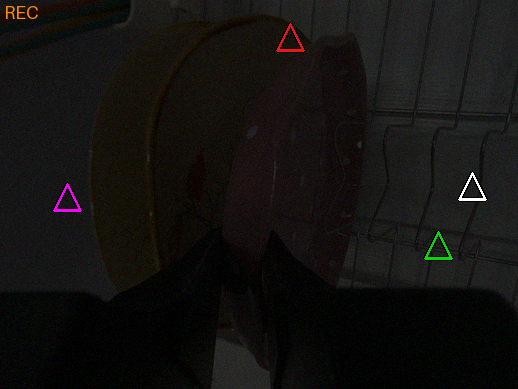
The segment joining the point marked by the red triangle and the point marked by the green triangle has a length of 0.216m.
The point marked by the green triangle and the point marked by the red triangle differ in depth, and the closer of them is the point marked by the red triangle.
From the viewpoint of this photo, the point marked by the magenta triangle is 0.275m away.
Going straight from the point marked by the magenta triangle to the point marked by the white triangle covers 0.344m.
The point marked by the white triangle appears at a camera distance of 0.258m.
